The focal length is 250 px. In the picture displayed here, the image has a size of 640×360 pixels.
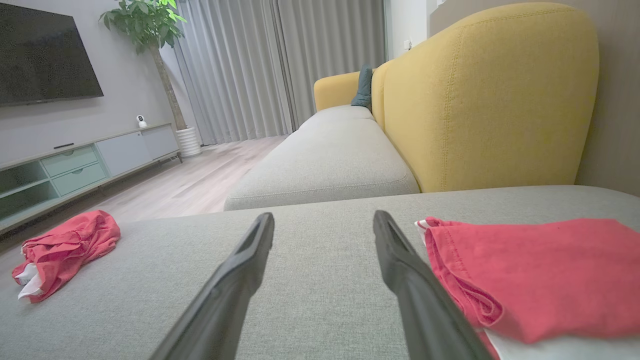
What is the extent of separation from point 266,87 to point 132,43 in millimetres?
1654

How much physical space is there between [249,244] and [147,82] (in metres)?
3.919

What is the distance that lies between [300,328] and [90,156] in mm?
2617

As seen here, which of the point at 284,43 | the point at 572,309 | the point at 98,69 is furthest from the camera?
the point at 284,43

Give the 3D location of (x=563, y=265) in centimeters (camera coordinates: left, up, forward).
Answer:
(-20.2, -5.4, 19.6)

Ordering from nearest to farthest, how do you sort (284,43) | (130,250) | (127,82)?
(130,250), (127,82), (284,43)

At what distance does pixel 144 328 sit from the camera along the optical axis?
9.94 inches

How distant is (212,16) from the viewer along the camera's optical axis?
3.296 metres

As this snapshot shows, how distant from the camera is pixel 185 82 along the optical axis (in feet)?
12.088

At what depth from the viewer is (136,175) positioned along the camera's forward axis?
2851 mm

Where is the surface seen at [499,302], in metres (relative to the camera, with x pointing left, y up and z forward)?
(-0.126, -0.072, 0.170)

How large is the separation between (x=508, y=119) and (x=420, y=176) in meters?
0.236

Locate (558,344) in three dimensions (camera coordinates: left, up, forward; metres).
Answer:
(-0.165, -0.100, 0.161)

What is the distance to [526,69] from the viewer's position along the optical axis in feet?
1.430

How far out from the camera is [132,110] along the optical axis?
279.5 cm

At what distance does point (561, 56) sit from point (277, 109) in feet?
11.928

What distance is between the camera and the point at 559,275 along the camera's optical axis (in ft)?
0.624

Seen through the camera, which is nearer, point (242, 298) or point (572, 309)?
point (242, 298)

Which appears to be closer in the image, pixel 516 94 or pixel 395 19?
pixel 516 94

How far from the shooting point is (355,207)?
0.427 metres

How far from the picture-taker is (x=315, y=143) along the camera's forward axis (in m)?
0.998

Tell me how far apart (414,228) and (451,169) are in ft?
0.952

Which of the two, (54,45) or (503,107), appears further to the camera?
(54,45)
